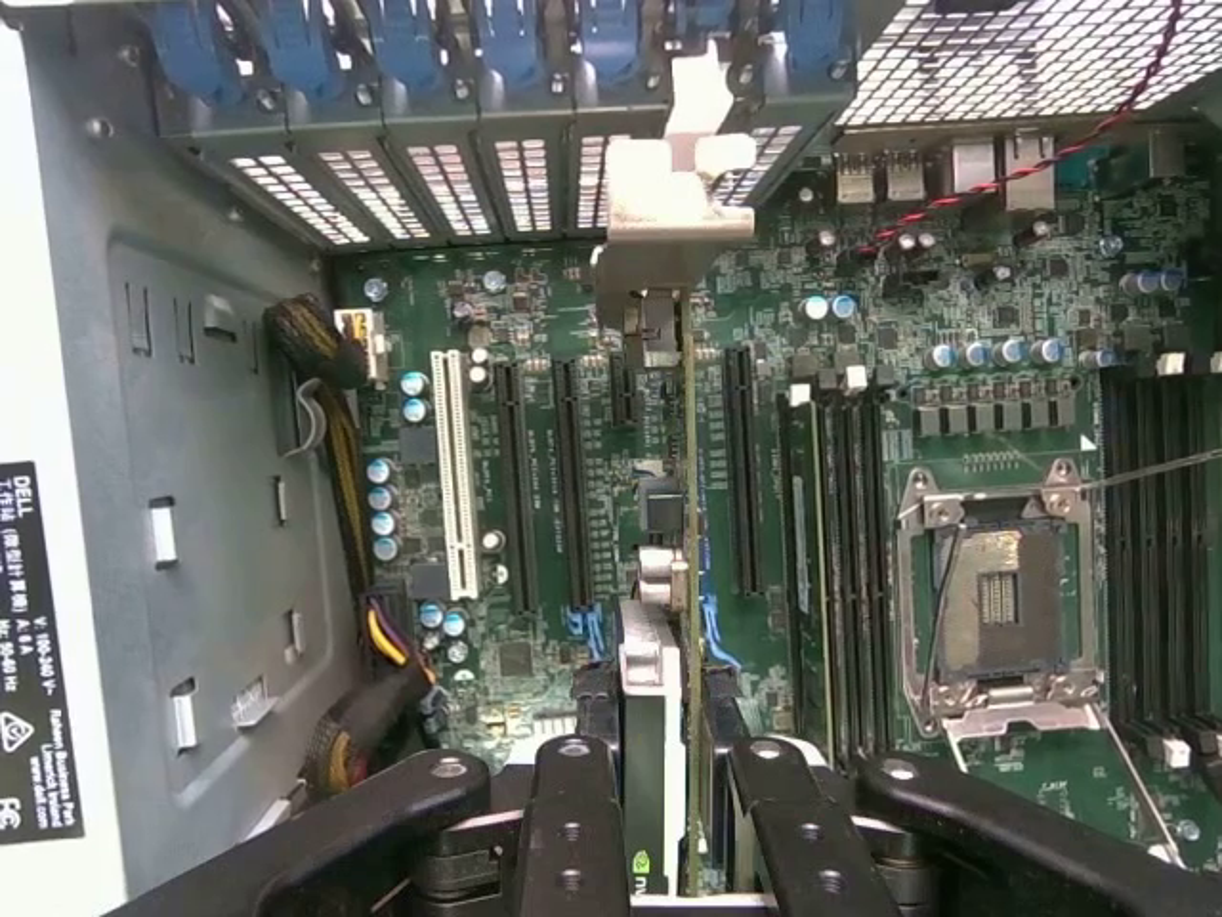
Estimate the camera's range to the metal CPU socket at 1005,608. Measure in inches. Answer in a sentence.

Judging by eye, the metal CPU socket at 1005,608 is 11 in from the camera.

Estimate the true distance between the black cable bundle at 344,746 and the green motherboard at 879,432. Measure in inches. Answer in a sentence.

Measured point to point, the black cable bundle at 344,746 and the green motherboard at 879,432 are 8 in apart.

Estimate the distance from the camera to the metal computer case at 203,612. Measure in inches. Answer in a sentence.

The camera sees the metal computer case at 203,612 at a depth of 6 in.

